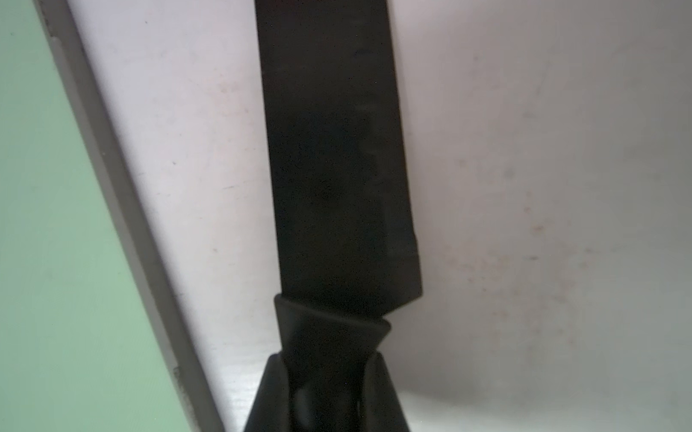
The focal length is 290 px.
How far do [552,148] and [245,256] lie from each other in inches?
3.87

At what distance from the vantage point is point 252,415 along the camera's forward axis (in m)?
0.07

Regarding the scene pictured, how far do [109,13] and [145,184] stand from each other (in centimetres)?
5.9

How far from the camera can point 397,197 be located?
0.09 m

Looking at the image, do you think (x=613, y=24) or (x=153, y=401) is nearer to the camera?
(x=613, y=24)

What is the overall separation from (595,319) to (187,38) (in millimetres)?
151

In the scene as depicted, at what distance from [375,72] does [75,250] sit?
12.9 cm

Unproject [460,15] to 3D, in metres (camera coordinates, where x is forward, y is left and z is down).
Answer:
(0.084, -0.032, -0.054)

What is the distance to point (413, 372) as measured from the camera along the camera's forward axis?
3.69 inches

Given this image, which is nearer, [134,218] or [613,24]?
[613,24]

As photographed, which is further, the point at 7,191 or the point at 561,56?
the point at 7,191

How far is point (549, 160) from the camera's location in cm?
8.5

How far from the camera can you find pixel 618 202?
0.276ft

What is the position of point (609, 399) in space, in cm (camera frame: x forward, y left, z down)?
(9.0, -7.4, 4.9)

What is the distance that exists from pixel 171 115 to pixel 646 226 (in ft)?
0.48

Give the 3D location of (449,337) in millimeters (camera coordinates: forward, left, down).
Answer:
(92, -31, 35)

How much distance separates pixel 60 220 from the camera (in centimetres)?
10.4

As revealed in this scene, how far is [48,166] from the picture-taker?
10.2 cm

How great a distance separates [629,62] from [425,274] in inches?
2.90

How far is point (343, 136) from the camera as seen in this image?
91mm

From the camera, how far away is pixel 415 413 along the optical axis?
95mm
